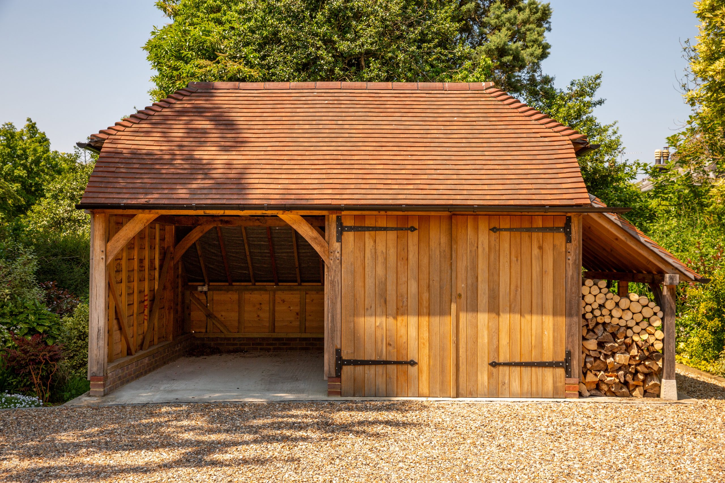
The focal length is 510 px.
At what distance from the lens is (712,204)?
389 inches

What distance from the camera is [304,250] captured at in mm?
9734

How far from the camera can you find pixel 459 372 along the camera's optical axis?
6.53 meters

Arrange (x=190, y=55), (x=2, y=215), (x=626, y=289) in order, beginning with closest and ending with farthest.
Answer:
1. (x=626, y=289)
2. (x=2, y=215)
3. (x=190, y=55)

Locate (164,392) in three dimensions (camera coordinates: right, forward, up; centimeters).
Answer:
(-266, 681, -203)

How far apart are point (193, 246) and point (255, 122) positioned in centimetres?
313

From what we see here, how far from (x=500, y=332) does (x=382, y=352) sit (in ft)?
5.09

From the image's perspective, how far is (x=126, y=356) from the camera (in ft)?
24.6

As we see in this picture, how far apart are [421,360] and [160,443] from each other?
3.21 m

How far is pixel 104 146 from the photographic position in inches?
282

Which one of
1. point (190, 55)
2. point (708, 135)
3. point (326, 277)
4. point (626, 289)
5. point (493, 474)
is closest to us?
point (493, 474)

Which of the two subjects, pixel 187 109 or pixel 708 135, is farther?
pixel 708 135

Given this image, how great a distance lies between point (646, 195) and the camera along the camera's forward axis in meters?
12.5

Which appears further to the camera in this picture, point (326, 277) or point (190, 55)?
point (190, 55)

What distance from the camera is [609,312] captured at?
6707mm

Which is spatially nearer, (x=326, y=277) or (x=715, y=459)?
(x=715, y=459)

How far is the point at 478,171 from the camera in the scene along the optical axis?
6863mm

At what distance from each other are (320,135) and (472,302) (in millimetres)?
3256

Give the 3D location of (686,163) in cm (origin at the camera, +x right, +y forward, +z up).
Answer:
(704, 1102, 169)

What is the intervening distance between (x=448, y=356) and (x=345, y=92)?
4684 millimetres

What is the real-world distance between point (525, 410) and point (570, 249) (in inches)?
83.2

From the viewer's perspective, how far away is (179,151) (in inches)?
283

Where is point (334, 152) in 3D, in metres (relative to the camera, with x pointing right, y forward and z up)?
(-0.40, 7.18, 1.26)
